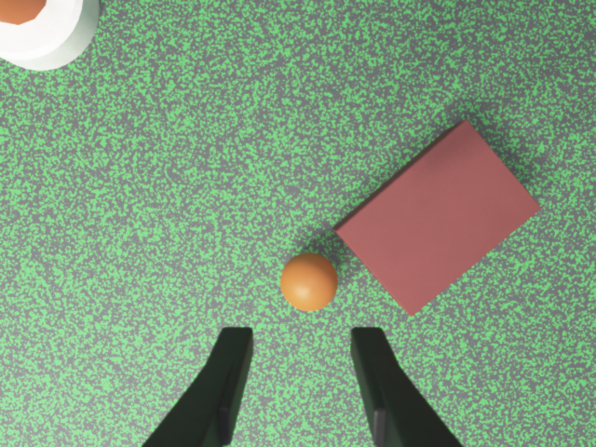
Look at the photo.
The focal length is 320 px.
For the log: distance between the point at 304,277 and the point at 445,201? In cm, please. 10.3
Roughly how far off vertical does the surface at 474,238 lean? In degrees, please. 90
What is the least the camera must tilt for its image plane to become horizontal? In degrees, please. 3
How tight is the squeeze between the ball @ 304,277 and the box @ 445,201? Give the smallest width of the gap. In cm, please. 1.7
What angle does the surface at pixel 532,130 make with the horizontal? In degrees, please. 0
